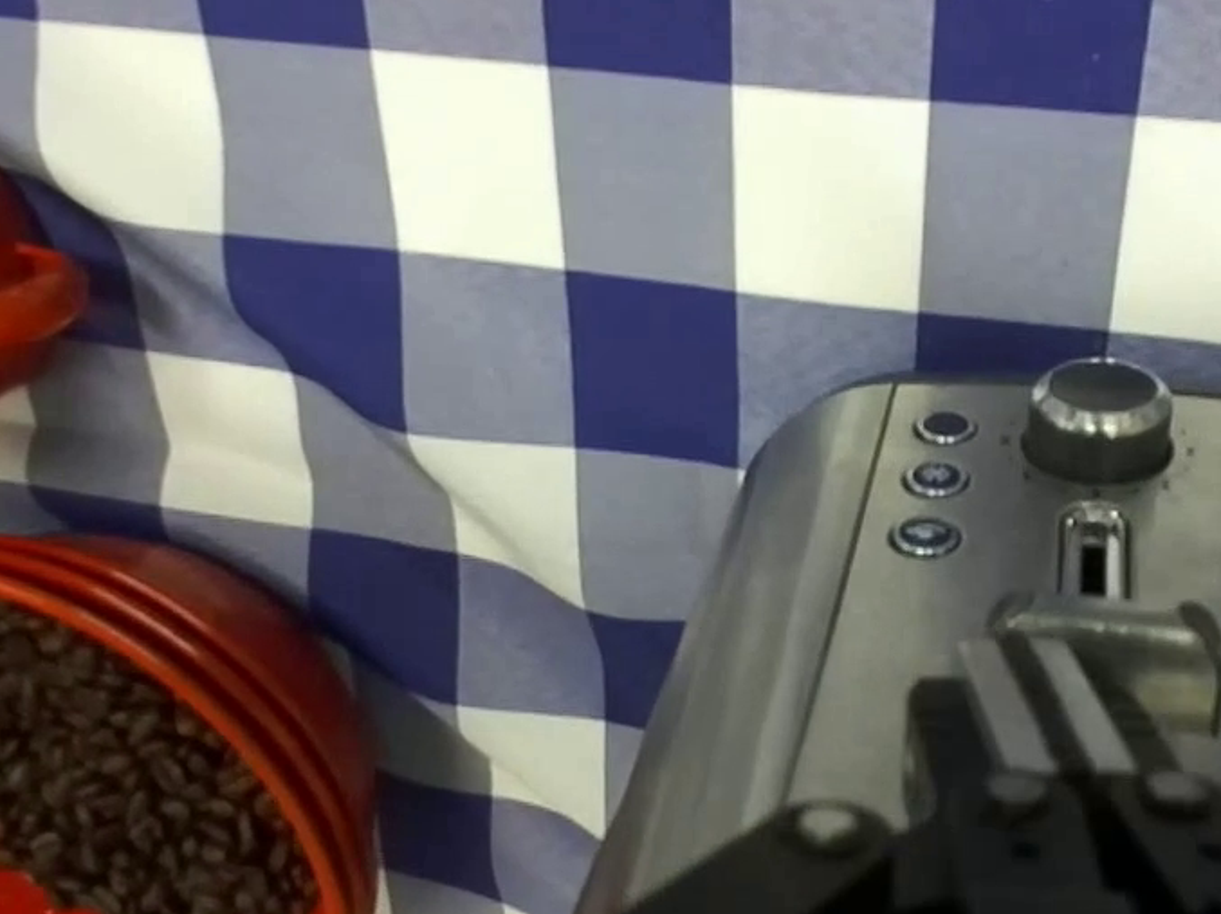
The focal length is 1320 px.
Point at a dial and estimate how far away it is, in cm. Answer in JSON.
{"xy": [1102, 417], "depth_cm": 22.8}
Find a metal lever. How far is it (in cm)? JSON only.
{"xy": [1173, 657], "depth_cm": 17.9}
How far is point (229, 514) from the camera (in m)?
0.351
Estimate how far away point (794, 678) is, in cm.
20.1
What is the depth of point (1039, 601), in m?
0.189
